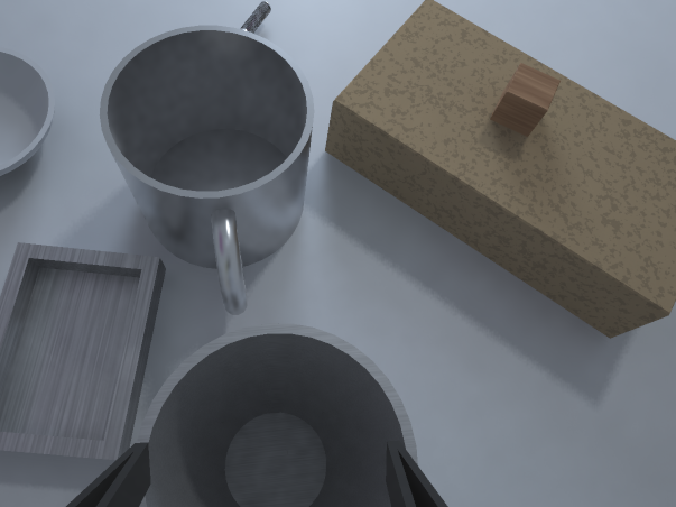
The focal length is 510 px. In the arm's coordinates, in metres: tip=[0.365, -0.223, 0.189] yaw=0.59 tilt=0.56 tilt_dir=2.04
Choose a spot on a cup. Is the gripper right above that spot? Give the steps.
Cup: at (272, 440)
Spot straight below the gripper: (270, 466)
Offset right in the picture ≈ 0.001 m
Offset up in the picture ≈ 0.011 m
Picture right, in the arm's axes = (cos(yaw), sin(yaw)) = (cos(0.59), sin(0.59)) = (0.831, 0.556)
Picture up, in the arm's axes = (-sin(yaw), cos(yaw)) = (-0.556, 0.831)
Move = offset right × picture right + offset up × picture up = 0.001 × (0.831, 0.556) + 0.011 × (-0.556, 0.831) = (-0.005, 0.010) m
New position = tip + move = (0.365, -0.223) + (-0.005, 0.010) = (0.360, -0.213) m
Length of the move = √((-0.005)² + 0.010²) = 0.011 m
Lined up (within 0.02 m)? 0.011 < 0.02, so yes
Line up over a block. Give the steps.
Block: at (525, 100)
Spot straight below the gripper: (270, 466)
Offset right in the picture ≈ 0.116 m
Offset up in the picture ≈ 0.158 m
Picture right, in the arm's axes = (cos(yaw), sin(yaw)) = (cos(0.59), sin(0.59)) = (0.831, 0.556)
Picture up, in the arm's axes = (-sin(yaw), cos(yaw)) = (-0.556, 0.831)
Move = offset right × picture right + offset up × picture up = 0.116 × (0.831, 0.556) + 0.158 × (-0.556, 0.831) = (0.009, 0.196) m
New position = tip + move = (0.365, -0.223) + (0.009, 0.196) = (0.374, -0.027) m
Length of the move = √(0.009² + 0.196²) = 0.196 m
Lined up before the move (within 0.02 m)? 0.196 ≥ 0.02, so no
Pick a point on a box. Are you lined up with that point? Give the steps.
Box: at (510, 186)
Spot straight below the gripper: (270, 466)
Offset right in the picture ≈ 0.112 m
Offset up in the picture ≈ 0.125 m
Picture right, in the arm's axes = (cos(yaw), sin(yaw)) = (cos(0.59), sin(0.59)) = (0.831, 0.556)
Picture up, in the arm's axes = (-sin(yaw), cos(yaw)) = (-0.556, 0.831)
Move = offset right × picture right + offset up × picture up = 0.112 × (0.831, 0.556) + 0.125 × (-0.556, 0.831) = (0.024, 0.166) m
New position = tip + move = (0.365, -0.223) + (0.024, 0.166) = (0.389, -0.057) m
Length of the move = √(0.024² + 0.166²) = 0.168 m
Lined up (within 0.02 m)? 0.168 ≥ 0.02, so no
